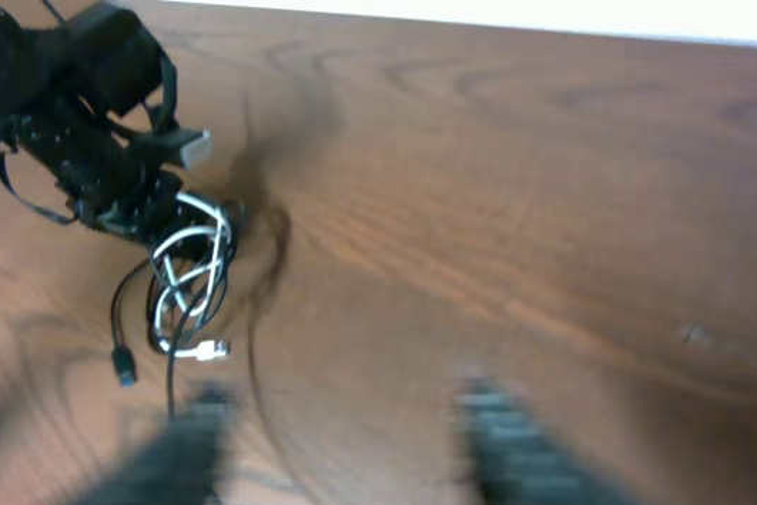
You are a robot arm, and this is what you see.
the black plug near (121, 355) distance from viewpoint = 44 centimeters.
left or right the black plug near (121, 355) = Left.
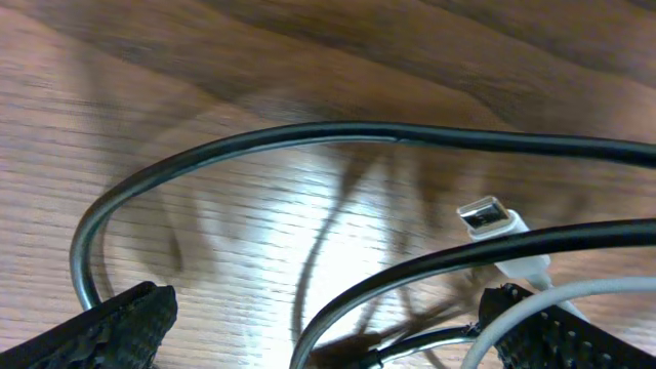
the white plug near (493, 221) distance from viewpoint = 9 centimeters.
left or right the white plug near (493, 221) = Right.
